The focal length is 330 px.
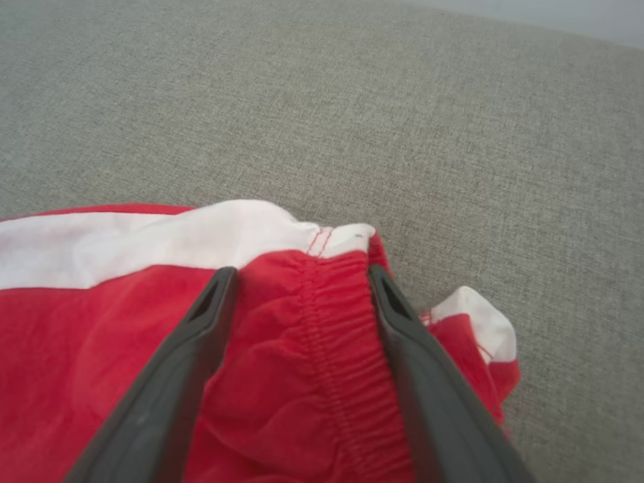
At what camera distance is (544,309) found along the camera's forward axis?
110 millimetres

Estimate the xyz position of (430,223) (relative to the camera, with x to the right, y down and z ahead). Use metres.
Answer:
(0.040, -0.007, 0.125)

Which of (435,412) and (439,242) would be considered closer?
(435,412)

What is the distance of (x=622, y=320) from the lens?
10.8 centimetres

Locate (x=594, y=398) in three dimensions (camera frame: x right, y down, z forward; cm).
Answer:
(8.4, 4.8, 9.7)

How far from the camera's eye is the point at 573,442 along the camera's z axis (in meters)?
0.09

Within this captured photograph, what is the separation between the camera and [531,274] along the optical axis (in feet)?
0.38

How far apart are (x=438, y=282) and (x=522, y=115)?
0.09 metres

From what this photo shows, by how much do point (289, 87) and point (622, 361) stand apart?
169 millimetres

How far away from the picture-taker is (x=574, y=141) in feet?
0.48

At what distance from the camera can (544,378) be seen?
100mm

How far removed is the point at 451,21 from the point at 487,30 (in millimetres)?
20

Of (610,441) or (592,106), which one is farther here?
(592,106)

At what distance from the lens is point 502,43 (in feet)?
0.60

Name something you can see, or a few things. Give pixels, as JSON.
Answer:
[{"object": "gathered elastic waistband", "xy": [338, 349]}]

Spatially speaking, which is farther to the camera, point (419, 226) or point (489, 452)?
point (419, 226)

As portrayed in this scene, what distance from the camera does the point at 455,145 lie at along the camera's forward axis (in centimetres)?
14.2

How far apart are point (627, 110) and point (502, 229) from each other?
0.10 metres
